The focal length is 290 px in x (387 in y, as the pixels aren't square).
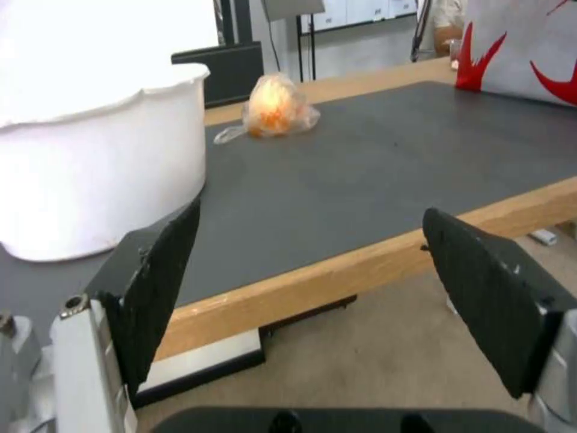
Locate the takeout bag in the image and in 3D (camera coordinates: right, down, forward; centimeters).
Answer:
[523, 48], at (33.4, -18.0, 41.0)

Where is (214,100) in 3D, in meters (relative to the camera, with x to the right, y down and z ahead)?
(-0.169, -0.205, 0.677)

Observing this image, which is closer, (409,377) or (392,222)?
(392,222)

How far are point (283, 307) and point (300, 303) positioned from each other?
0.043 feet

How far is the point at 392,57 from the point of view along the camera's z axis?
127.91 inches

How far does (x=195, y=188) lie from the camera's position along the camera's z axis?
0.300 metres

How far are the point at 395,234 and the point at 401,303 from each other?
3.793ft

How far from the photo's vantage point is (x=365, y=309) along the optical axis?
4.198ft

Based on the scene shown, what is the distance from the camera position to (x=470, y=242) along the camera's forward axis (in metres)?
0.095

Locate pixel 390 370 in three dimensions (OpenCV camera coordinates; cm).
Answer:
(37.1, 41.0, 104.7)

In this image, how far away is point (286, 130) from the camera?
17.20 inches

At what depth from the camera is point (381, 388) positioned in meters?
1.000

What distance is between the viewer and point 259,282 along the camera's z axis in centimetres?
21.2

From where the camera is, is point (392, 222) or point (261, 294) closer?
point (261, 294)

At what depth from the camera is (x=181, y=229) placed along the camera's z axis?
113 mm

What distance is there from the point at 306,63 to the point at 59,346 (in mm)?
3156

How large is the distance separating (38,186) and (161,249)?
18.4 centimetres

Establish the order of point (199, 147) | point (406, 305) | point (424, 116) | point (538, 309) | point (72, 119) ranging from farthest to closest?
point (406, 305)
point (424, 116)
point (199, 147)
point (72, 119)
point (538, 309)
